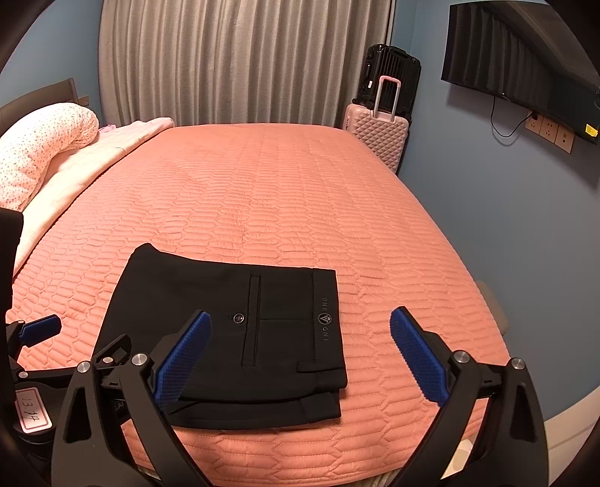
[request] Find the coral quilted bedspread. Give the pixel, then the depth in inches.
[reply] (281, 195), 23 inches
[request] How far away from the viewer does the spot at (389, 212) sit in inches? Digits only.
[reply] 23
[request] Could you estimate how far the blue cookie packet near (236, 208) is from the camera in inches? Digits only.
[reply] not found
